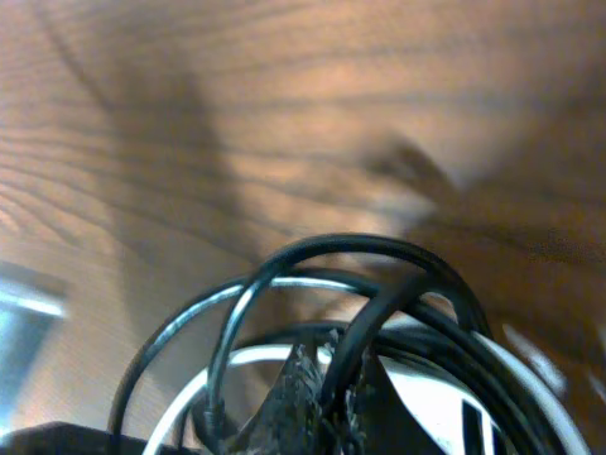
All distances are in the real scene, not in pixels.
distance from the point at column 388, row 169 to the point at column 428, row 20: 3.7 cm
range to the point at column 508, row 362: 9.3 cm
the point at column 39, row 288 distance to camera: 12.0 cm
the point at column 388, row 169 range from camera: 10.8 cm
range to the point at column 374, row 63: 10.5 cm
